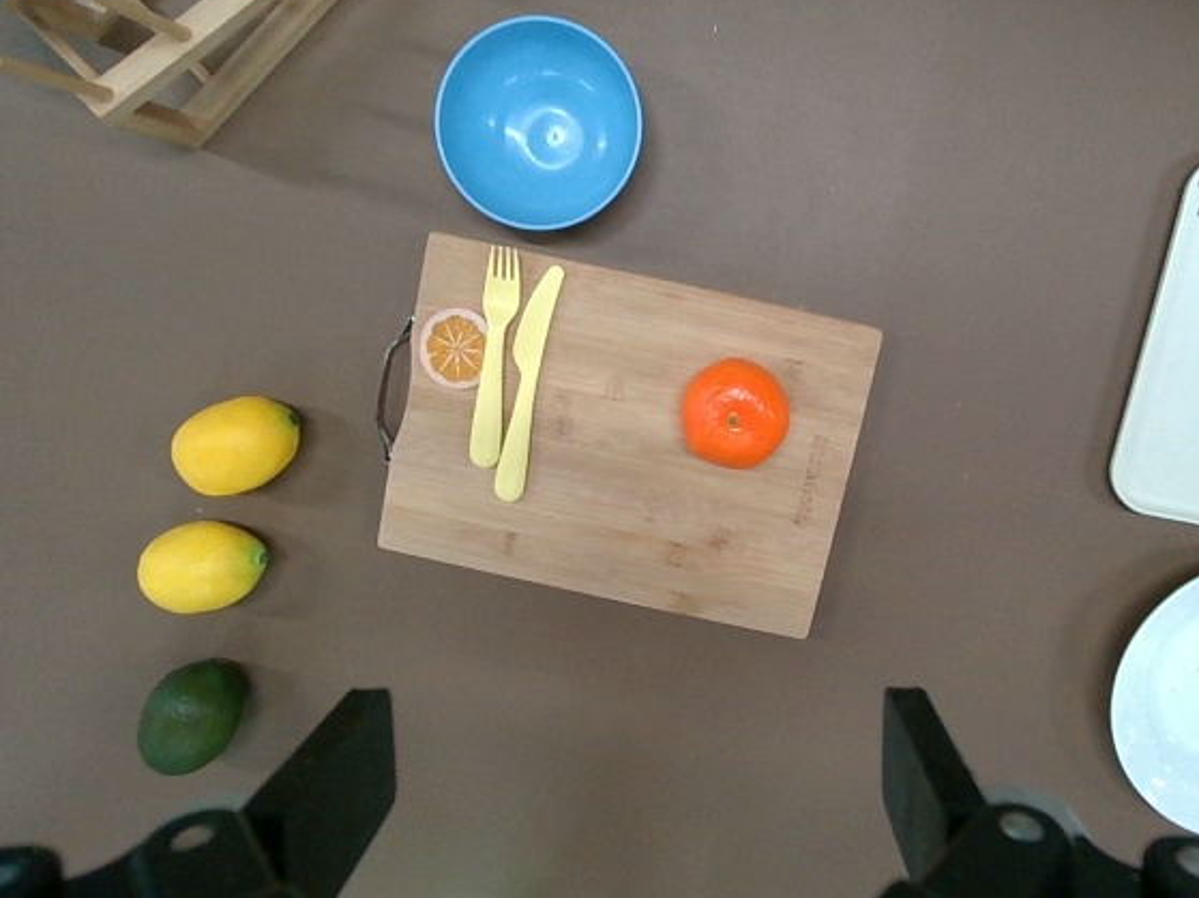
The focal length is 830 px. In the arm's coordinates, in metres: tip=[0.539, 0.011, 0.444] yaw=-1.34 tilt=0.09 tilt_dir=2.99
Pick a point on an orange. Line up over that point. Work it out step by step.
Orange: pixel (736, 406)
Where the gripper would land: (696, 386)
Gap right in the image: about 0.026 m
Gap up in the image: about -0.011 m
Image right, in the arm's axes = (cos(yaw), sin(yaw)) = (cos(-1.34), sin(-1.34)) = (0.229, -0.973)
Image up, in the arm's axes = (-sin(yaw), cos(yaw)) = (0.973, 0.229)
Move = gap right * image right + gap up * image up = 0.026 * (0.229, -0.973) + (-0.011) * (0.973, 0.229) = (-0.005, -0.028) m
Goal = tip + move = (0.539, 0.011) + (-0.005, -0.028) = (0.534, -0.017) m
Length of the move = sqrt((-0.005)^2 + (-0.028)^2) = 0.028 m
Lined up already (within 0.02 m)? 0.028 >= 0.02, so no
